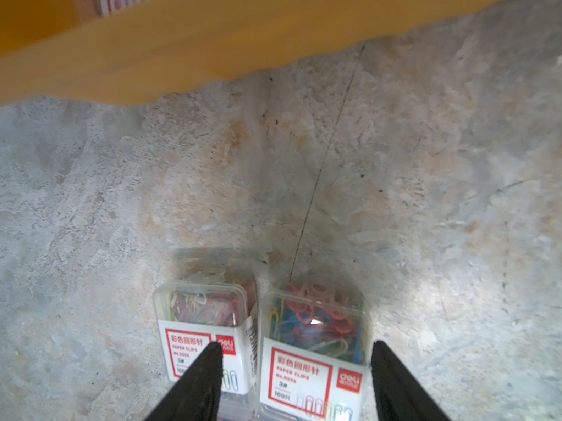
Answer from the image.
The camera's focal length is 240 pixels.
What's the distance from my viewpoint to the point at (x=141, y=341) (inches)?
~6.9 in
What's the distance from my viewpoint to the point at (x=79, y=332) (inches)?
~7.7 in
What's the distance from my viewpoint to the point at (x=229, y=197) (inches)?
~5.3 in
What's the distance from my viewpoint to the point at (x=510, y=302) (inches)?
~4.0 in
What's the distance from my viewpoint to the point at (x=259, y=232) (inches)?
~5.3 in
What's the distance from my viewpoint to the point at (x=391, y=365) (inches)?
~3.0 in
